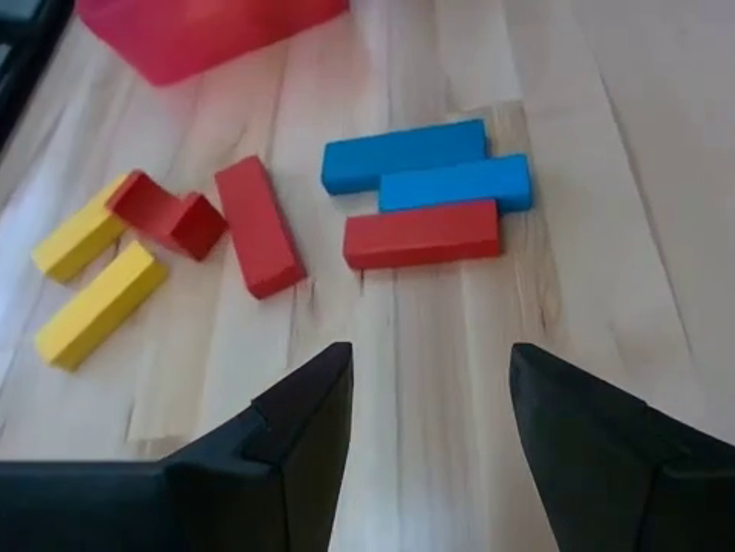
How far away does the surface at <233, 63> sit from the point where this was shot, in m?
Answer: That's 0.38 m.
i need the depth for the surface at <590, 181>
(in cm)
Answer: Its depth is about 24 cm.
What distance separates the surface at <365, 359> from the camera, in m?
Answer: It's 0.23 m away.
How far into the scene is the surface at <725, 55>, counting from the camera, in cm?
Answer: The camera is 25 cm from the surface at <725, 55>.
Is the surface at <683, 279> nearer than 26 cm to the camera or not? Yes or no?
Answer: Yes.
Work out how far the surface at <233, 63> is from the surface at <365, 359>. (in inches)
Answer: It's about 11 in.
